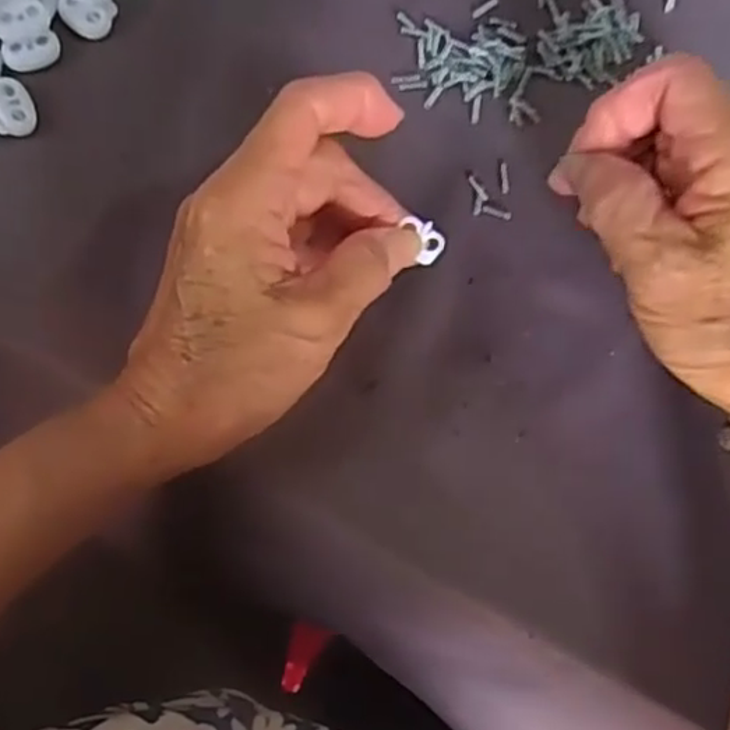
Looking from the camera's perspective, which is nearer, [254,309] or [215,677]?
[254,309]

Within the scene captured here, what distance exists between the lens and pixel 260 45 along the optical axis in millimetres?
358

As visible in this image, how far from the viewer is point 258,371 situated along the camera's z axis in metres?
0.261

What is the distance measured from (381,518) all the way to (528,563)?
0.203 feet

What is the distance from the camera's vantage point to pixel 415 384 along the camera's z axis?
0.330 meters

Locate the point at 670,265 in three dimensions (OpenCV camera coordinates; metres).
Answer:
(0.099, -0.030, 0.296)

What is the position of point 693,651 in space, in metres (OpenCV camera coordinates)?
(0.127, 0.114, 0.330)

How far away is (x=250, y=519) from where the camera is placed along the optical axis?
1.050ft

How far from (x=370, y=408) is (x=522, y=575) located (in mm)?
89

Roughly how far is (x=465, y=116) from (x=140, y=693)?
297 mm

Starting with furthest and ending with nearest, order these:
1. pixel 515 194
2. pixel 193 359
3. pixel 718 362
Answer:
1. pixel 515 194
2. pixel 718 362
3. pixel 193 359

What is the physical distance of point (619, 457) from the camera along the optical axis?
347 millimetres

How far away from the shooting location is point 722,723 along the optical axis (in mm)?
322

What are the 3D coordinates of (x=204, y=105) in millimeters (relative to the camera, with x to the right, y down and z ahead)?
(-66, -101, 344)

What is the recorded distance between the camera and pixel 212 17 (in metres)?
0.356

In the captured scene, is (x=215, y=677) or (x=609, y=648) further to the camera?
(x=215, y=677)

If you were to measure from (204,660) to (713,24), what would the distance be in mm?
369

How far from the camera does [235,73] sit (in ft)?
1.154

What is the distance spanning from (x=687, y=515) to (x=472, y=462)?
8.9 centimetres

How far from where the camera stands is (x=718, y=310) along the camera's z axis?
29.1 cm

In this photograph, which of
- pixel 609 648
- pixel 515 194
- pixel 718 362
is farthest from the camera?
pixel 515 194

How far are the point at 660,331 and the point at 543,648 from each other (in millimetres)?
126
